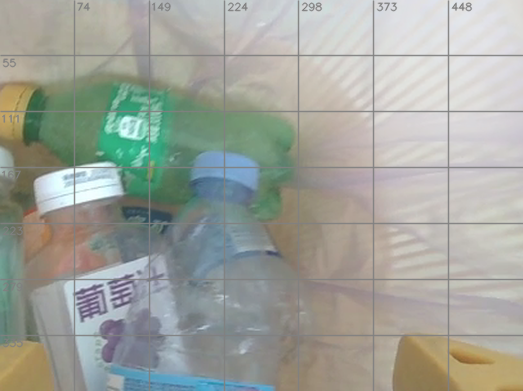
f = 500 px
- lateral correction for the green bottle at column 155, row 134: left
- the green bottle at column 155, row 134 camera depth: 25 centimeters
